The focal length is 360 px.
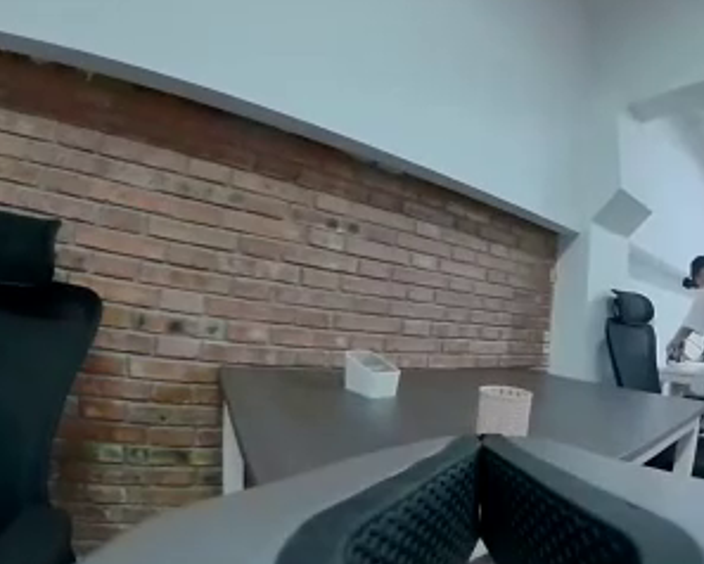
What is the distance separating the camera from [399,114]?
1073mm

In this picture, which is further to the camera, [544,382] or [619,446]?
[544,382]

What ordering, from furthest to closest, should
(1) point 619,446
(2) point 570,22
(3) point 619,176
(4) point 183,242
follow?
(2) point 570,22 → (3) point 619,176 → (4) point 183,242 → (1) point 619,446

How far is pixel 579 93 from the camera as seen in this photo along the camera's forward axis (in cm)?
148.7

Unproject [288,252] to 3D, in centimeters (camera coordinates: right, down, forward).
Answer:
(-18.8, -8.5, 108.6)

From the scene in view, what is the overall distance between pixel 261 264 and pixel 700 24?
2241 mm

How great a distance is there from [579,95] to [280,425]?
6.559 feet

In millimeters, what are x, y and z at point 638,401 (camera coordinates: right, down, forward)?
(814, 386, 808)

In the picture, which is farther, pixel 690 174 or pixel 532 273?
pixel 690 174

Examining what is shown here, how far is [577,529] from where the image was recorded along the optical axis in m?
0.060

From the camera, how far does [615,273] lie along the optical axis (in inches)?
57.63

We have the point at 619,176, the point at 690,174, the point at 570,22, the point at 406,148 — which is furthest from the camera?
the point at 690,174

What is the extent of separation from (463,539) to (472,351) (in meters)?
1.346

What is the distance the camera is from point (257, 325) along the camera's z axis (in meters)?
1.049

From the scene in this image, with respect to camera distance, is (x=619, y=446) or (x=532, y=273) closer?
(x=619, y=446)

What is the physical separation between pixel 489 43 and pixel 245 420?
1544 mm

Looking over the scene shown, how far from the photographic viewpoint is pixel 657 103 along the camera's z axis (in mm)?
1213

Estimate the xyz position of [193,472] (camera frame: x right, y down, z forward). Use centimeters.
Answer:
(-46.2, 52.0, 97.0)

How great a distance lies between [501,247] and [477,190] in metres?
0.331

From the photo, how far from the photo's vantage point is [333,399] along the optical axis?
2.627 ft

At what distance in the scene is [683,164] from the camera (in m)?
2.160

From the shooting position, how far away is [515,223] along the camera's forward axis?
145.0cm

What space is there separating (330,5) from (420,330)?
1122mm
